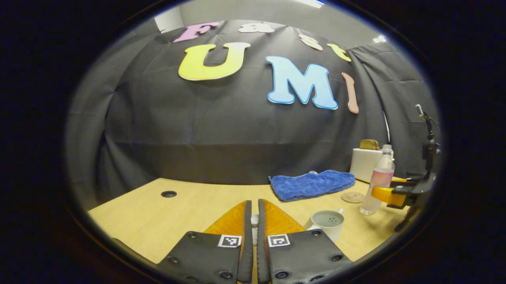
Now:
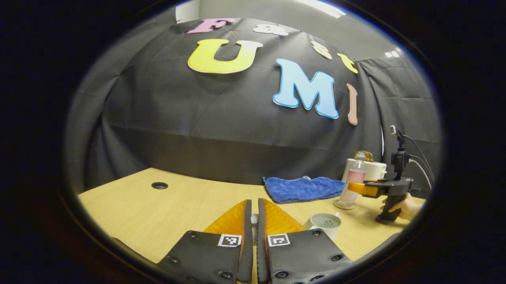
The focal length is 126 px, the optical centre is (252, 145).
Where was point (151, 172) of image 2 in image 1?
[160, 182]
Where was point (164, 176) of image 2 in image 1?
[172, 184]
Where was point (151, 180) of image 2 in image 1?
[160, 190]
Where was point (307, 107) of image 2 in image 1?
[304, 101]
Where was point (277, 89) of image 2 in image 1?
[271, 87]
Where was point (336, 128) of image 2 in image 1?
[337, 119]
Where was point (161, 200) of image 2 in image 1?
[170, 208]
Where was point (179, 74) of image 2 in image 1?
[172, 84]
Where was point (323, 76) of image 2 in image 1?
[316, 68]
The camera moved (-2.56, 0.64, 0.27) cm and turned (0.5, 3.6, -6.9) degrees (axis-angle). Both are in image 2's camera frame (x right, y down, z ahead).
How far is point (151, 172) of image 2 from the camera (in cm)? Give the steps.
In image 1: (160, 182)
Lens distortion: too large to triangulate
Depth ≈ 38.0 cm
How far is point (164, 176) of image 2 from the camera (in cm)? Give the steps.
In image 1: (172, 184)
Lens distortion: too large to triangulate
Depth ≈ 38.6 cm
